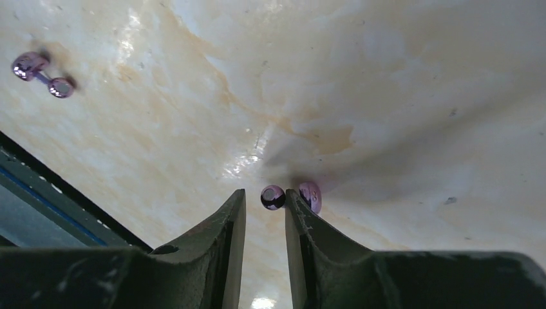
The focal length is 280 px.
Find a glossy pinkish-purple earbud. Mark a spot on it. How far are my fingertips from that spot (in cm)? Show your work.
Where the fingertips would meet: at (265, 195), depth ≈ 14.9 cm
Glossy pinkish-purple earbud: at (273, 196), depth ≈ 14.6 cm
Forward = object depth − fingertip depth = 14.6 − 14.9 = -0.3 cm
Right of the fingertips ≈ 0.4 cm
Down from the fingertips ≈ 0.1 cm
Total distance = √(forward² + right² + down²) = √((-0.3)² + 0.4² + 0.1²) = 0.5 cm
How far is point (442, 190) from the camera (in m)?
0.118
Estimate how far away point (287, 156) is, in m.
0.140
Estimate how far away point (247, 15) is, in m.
0.102
